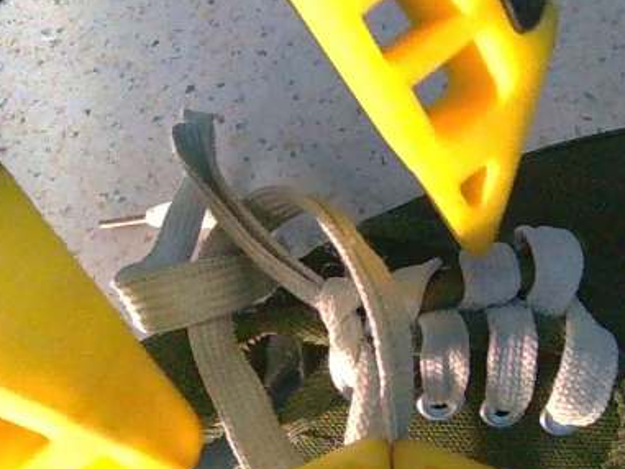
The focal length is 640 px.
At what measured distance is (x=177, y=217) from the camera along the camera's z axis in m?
0.130

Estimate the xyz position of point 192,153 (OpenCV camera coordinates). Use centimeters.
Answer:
(-2.3, -1.6, 12.8)

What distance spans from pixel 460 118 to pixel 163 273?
0.062 metres

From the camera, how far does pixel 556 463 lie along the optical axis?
117 mm

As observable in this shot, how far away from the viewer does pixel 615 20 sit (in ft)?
0.654

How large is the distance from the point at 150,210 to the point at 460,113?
0.147 meters

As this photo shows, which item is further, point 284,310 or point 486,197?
point 284,310

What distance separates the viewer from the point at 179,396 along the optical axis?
0.117 m

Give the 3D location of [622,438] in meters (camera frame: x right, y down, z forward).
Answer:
(0.058, 0.038, 0.114)

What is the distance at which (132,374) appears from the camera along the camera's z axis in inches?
4.33

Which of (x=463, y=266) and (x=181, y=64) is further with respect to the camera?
(x=181, y=64)

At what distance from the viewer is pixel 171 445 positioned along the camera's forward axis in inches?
4.17

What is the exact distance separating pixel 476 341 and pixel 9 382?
71mm

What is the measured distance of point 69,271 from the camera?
116 millimetres

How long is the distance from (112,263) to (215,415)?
0.107m

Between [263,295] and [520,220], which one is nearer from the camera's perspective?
[263,295]

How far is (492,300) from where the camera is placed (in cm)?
10.8
